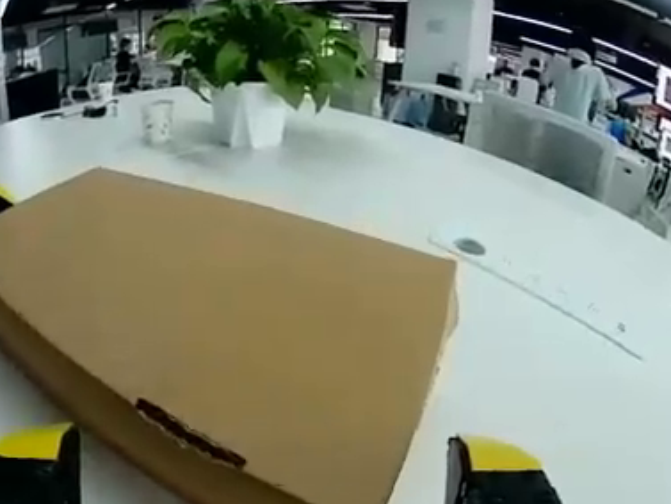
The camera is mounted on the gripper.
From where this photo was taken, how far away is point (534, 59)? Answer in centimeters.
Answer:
The distance from the camera to point (534, 59) comes out to 509.5 cm.
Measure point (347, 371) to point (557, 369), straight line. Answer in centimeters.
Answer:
In the real scene, point (347, 371) and point (557, 369) are separated by 24.8 cm, point to point.
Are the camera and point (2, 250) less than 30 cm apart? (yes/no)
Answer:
yes
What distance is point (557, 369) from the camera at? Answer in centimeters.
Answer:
The distance from the camera to point (557, 369) is 26.8 cm.
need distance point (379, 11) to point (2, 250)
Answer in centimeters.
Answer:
Straight-line distance, point (379, 11) to point (2, 250): 673.8 cm.
